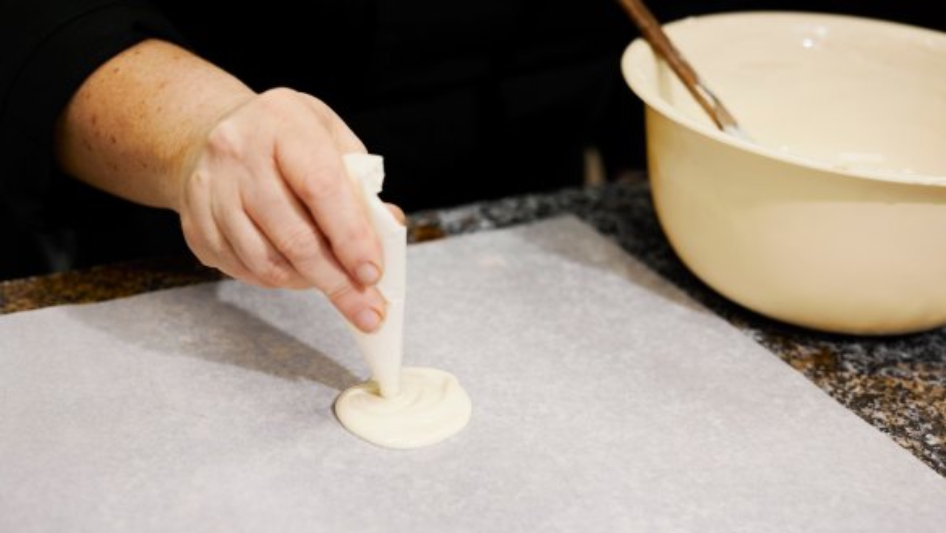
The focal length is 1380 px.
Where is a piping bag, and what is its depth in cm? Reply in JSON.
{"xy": [391, 277], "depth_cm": 67.3}
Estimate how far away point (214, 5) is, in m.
0.904
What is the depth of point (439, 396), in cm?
70.7
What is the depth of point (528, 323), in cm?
78.5
